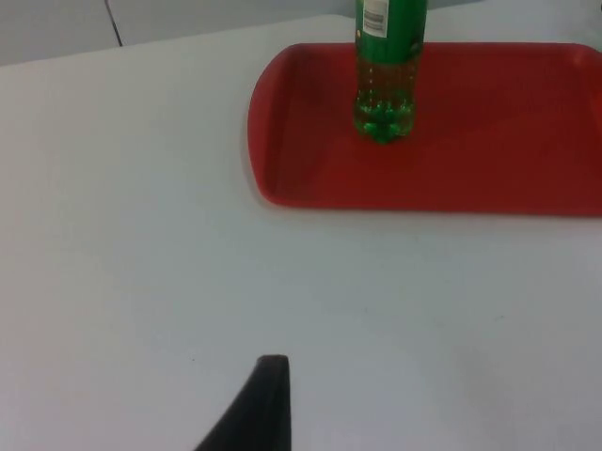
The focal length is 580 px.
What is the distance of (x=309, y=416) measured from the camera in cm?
40.4

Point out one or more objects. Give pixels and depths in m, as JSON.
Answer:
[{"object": "wall", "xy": [47, 23], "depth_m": 0.678}]

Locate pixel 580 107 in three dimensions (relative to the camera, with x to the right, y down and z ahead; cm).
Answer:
(28.2, -13.2, 59.6)

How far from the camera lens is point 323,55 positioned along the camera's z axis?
67.0cm

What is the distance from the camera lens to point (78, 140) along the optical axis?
0.605m

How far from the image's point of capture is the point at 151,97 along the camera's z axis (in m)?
0.647

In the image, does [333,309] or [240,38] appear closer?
[333,309]

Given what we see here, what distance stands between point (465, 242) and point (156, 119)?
1.138 ft

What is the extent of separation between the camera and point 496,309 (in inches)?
17.81

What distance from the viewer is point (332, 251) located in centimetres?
49.6

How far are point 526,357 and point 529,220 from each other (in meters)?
0.137

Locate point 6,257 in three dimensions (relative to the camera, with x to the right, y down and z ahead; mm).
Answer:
(-260, 19, 507)

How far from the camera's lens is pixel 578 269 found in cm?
47.4

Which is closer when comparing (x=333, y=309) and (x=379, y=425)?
(x=379, y=425)

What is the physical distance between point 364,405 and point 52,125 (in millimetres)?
448

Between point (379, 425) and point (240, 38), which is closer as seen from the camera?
point (379, 425)

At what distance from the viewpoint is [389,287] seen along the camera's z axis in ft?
1.543

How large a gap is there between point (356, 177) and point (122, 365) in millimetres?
265
